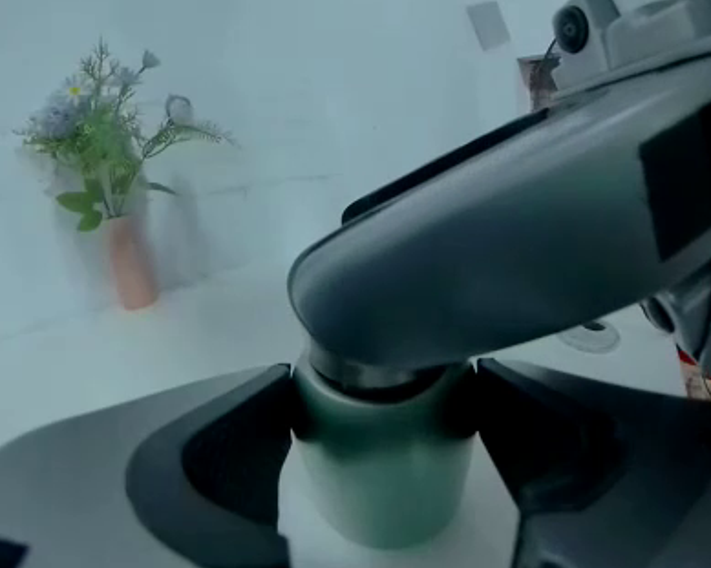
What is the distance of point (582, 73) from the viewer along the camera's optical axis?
63 millimetres

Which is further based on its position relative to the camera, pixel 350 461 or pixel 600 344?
pixel 600 344

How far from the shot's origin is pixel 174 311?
34.8 centimetres

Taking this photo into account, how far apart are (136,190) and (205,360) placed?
24.2cm

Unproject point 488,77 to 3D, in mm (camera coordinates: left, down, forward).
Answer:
(-638, -972, 997)

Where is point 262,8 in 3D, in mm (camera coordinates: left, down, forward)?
(190, -506, 351)

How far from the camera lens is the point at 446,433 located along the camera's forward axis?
101mm

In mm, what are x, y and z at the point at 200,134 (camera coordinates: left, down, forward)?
(191, -172, 278)

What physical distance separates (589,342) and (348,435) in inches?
9.67

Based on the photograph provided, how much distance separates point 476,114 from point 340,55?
2.613ft

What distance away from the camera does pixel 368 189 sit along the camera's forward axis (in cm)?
66.1

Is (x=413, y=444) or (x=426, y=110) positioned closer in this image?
(x=413, y=444)

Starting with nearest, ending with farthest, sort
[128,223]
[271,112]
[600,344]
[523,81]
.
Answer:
[600,344] < [128,223] < [271,112] < [523,81]

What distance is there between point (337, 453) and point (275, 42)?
615mm

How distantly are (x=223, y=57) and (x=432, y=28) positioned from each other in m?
0.771

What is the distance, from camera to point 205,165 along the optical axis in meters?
0.399

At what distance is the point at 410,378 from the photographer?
9.2cm

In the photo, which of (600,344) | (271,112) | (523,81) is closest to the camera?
(600,344)

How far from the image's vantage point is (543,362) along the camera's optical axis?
0.209 meters

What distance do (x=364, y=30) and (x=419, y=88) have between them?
10.48 inches

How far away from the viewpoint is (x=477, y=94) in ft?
3.215

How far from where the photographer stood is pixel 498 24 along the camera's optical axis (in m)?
0.790

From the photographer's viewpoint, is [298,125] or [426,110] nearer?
[298,125]
